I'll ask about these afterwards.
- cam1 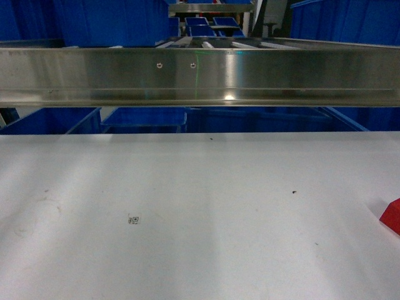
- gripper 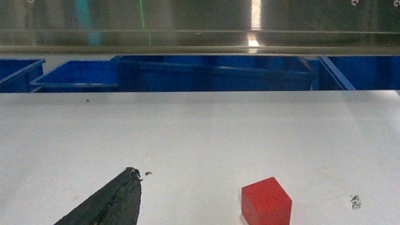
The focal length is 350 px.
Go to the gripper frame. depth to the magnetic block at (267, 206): 0.313 metres.
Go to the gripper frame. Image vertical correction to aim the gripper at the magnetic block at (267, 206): Down.
